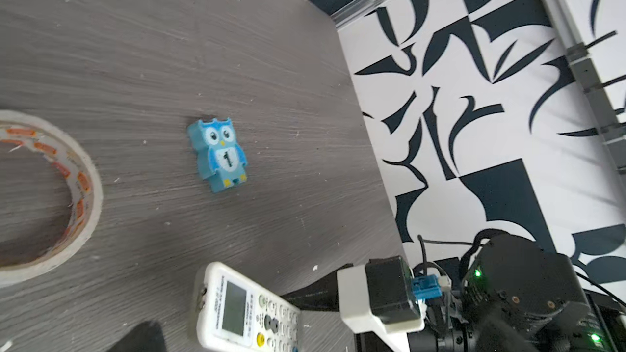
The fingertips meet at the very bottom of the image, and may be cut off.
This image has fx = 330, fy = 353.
**How far is the tape roll at pixel [25, 130] beyond where the jaws currently end, along the gripper axis? I need it in cm.**
13 centimeters.

**my fingertips and the white remote control at pixel [244, 322], less than 10 centimeters apart? (yes/no)**
No.

**The gripper needs to line up with the tape roll at pixel [25, 130]; what side-to-side move does that take? I need it in cm.**
18 centimeters left.

